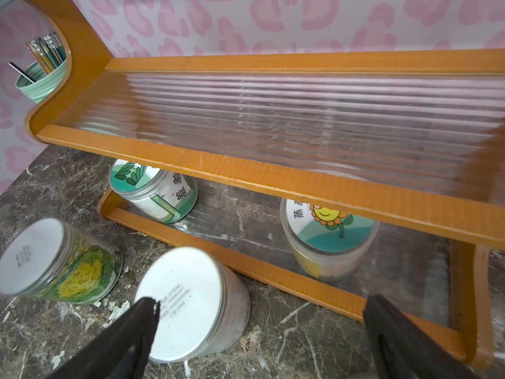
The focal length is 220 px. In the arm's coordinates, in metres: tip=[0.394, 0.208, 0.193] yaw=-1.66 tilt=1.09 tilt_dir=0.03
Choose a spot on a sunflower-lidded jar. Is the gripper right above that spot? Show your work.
Sunflower-lidded jar: pixel (329, 226)
Where the gripper would land: (295, 334)
Gap right in the picture ≈ 0.044 m
Gap up in the picture ≈ 0.067 m
Picture right, in the arm's axes = (cos(yaw), sin(yaw)) = (cos(-1.66), sin(-1.66)) = (-0.089, -0.996)
Picture up, in the arm's axes = (-sin(yaw), cos(yaw)) = (0.996, -0.089)
Move = gap right × picture right + gap up × picture up = 0.044 × (-0.089, -0.996) + 0.067 × (0.996, -0.089) = (0.063, -0.050) m
Target = tip + move = (0.394, 0.208) + (0.063, -0.050) = (0.457, 0.158) m
Distance to move = √(0.063² + (-0.050)²) = 0.080 m
Lined up (within 0.02 m)? 0.080 ≥ 0.02, so no
